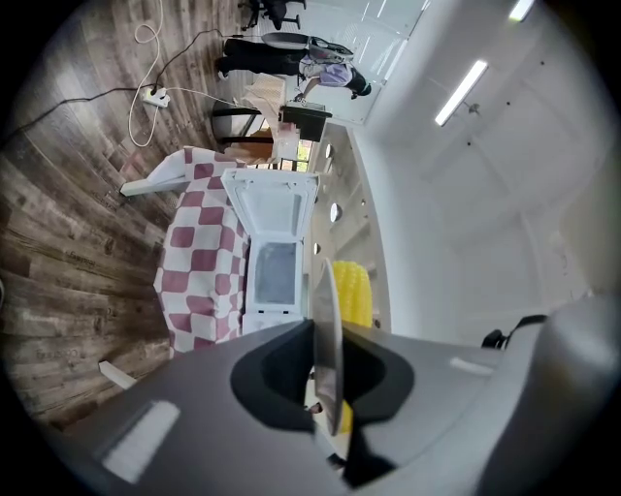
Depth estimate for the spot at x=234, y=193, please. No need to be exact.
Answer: The spot at x=234, y=193 sits about 36 cm away.
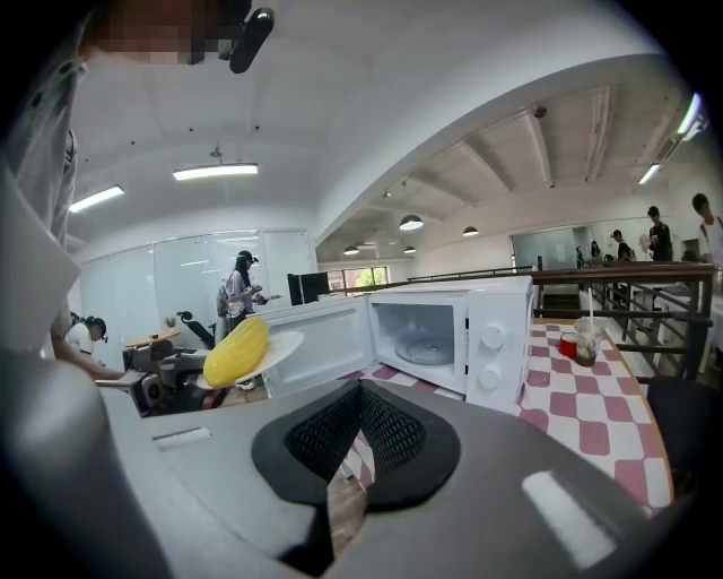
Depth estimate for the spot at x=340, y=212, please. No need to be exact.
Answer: The spot at x=340, y=212 sits about 249 cm away.
